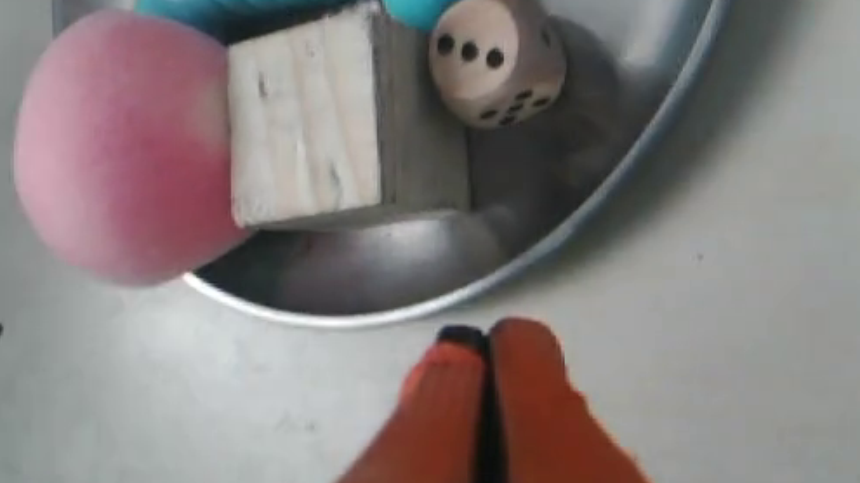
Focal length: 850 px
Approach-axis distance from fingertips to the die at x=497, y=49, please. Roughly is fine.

121 millimetres in the pointing direction.

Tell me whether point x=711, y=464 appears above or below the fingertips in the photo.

In the photo, point x=711, y=464 is below the fingertips.

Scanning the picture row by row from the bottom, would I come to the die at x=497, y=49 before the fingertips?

No.

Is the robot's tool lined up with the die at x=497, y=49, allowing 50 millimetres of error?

yes

